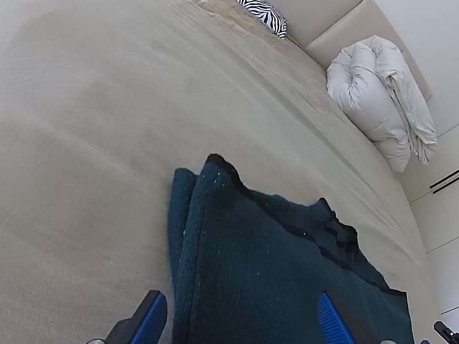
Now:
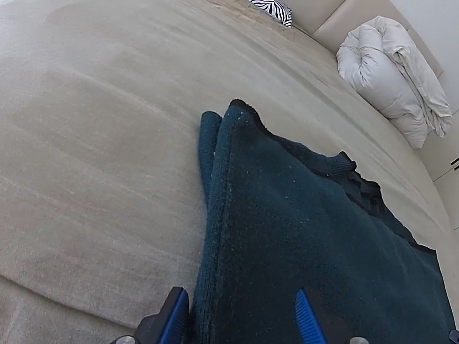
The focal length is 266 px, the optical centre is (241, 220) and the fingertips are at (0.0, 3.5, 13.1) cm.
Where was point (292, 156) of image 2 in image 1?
[268, 216]
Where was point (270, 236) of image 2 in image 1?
[237, 325]
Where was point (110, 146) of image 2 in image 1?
[70, 228]
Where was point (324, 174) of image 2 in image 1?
[301, 231]
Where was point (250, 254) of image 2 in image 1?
out of view
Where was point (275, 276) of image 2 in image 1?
out of view
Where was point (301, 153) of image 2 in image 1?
[279, 209]
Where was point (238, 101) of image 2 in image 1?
[215, 156]
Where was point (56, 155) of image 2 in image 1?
[12, 245]
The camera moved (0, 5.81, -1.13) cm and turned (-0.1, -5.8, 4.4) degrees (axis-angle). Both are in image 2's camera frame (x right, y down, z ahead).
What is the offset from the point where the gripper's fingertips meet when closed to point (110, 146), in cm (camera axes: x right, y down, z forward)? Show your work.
Same point in image 1: (70, 228)
Lens distortion: too large to triangulate
Depth ≈ 14.9 cm
Right of the camera ≈ -8.3 cm
Down from the camera ≈ -4.7 cm
Offset = (right, down, depth) - fingertips = (-8.3, -4.7, 14.9) - (0.0, 3.5, 13.1) = (-8.3, -8.2, 1.8) cm
Is that point where the fingertips would close? no
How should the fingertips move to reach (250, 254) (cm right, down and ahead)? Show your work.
Same point in image 1: out of view, so can't triangulate
Depth ≈ 16.3 cm
Right of the camera = (x - centre x) · depth / focal length = (250 - 241) · 16.3 / 266 = 0.6 cm
Down from the camera = (y - centre y) · depth / focal length = (254 - 220) · 16.3 / 266 = 2.1 cm
Offset = (right, down, depth) - fingertips = (0.6, 2.1, 16.3) - (0.0, 3.5, 13.1) = (0.6, -1.4, 3.2) cm
Is that point where the fingertips would close? no
